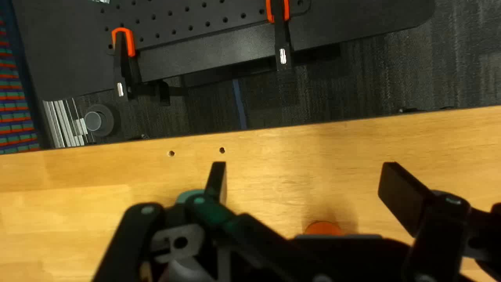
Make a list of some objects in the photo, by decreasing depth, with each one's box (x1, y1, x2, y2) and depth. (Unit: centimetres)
1. metal bar: [232, 79, 247, 130]; 123.1 cm
2. black perforated board: [13, 0, 434, 101]; 45.4 cm
3. orange round object: [305, 221, 344, 236]; 40.1 cm

